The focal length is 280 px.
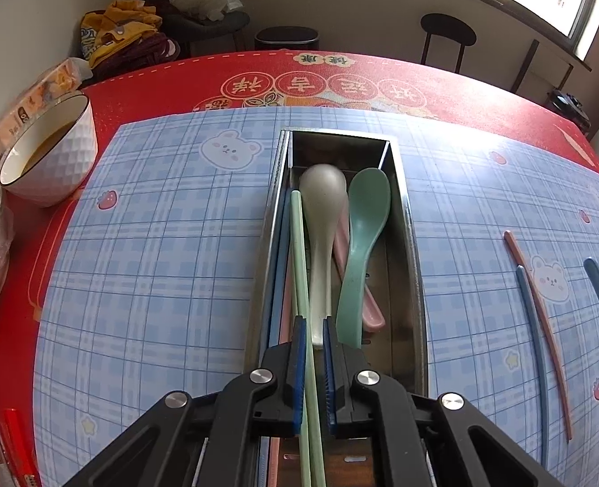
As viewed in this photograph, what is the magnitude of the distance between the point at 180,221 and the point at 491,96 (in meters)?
0.550

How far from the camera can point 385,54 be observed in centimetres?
94.1

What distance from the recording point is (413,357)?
5.10 inches

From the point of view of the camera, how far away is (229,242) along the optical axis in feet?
0.673

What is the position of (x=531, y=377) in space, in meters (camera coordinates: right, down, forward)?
(0.189, 0.108, 0.145)

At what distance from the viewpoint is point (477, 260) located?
0.199 metres

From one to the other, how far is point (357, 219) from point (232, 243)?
0.095 m

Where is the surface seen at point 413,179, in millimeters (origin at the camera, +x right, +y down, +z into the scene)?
(108, -62, 243)

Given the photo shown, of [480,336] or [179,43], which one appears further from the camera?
[179,43]

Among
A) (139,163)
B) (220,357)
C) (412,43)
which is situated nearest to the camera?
(220,357)

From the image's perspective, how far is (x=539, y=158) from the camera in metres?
0.288

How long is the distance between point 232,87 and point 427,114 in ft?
0.861

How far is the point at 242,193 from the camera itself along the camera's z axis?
22.9 centimetres

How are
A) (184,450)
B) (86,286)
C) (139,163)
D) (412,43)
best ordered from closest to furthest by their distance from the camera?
(184,450) → (86,286) → (139,163) → (412,43)

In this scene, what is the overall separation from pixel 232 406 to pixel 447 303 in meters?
0.174

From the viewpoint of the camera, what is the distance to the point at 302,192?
201 millimetres

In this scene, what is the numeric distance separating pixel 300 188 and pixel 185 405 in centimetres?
16.8

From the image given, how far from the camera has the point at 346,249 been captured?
0.191 meters

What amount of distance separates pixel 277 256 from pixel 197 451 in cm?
12.2

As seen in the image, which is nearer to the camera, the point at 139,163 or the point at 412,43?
the point at 139,163

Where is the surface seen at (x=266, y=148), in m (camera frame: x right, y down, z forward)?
(-0.032, -0.093, 0.258)

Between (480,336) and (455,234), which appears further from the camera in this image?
(455,234)

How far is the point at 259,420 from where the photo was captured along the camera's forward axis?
0.065m
